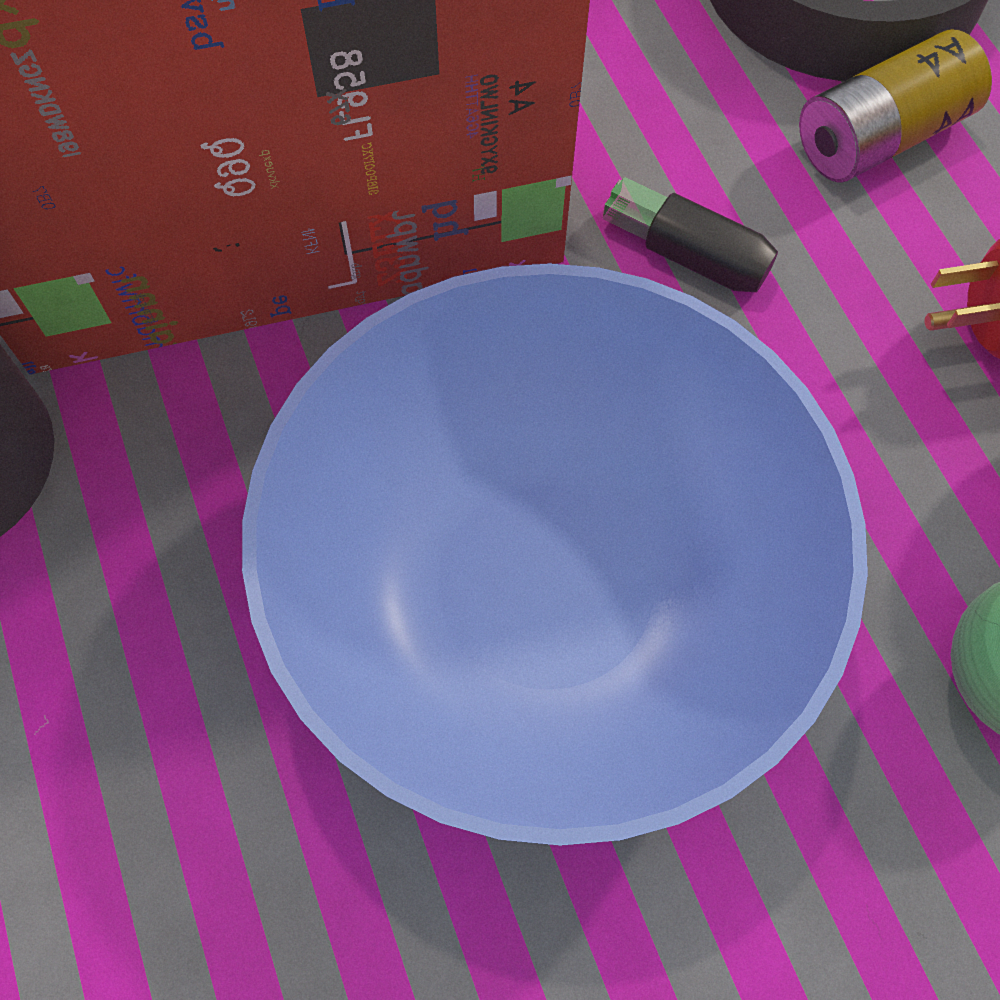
Prompt: What's the span of the plug near x=692, y=235 along its longest direction? Roughly is fine. Say it as you would aloud.
Response: Five centimetres

Prompt: With the gripper opened to 5 centimetres, will the bowl near x=554, y=554 fit between the fingers?
Response: No

Prompt: Let me know the depth of the plug near x=692, y=235. Roughly is fine. Say it as you would aloud.
Response: Thirty-one centimetres

